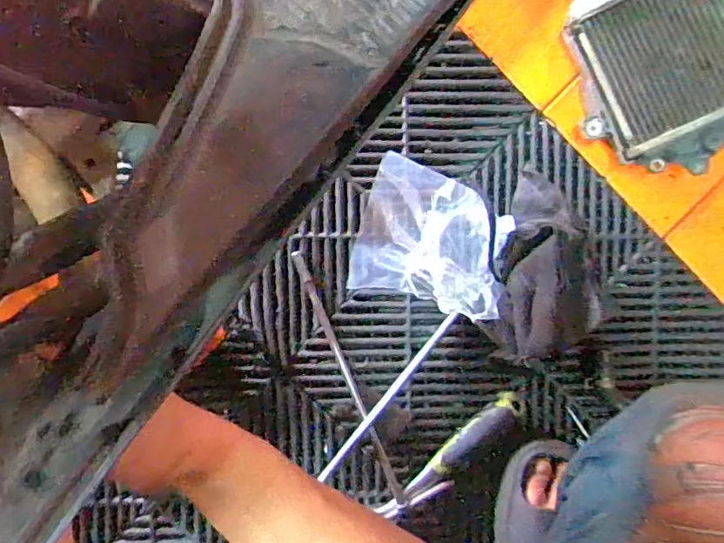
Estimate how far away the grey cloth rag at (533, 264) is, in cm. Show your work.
Edges: (542, 174), (505, 358)
True span: about 19.5 cm
Span in the image = sqrt((542 - 505)^2 + (358 - 174)^2) = 188 px
Focal length: about 530 px
Distance = focal length * true span / span in the image = 530 * 19.5 / 188 = 55.0 cm
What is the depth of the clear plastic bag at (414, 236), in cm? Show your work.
Edges: (349, 253), (500, 291)
True span: about 16.2 cm
Span in the image = sqrt((500 - 349)^2 + (291 - 253)^2) = 156 px
Distance = focal length * true span / span in the image = 530 * 16.2 / 156 = 55.0 cm
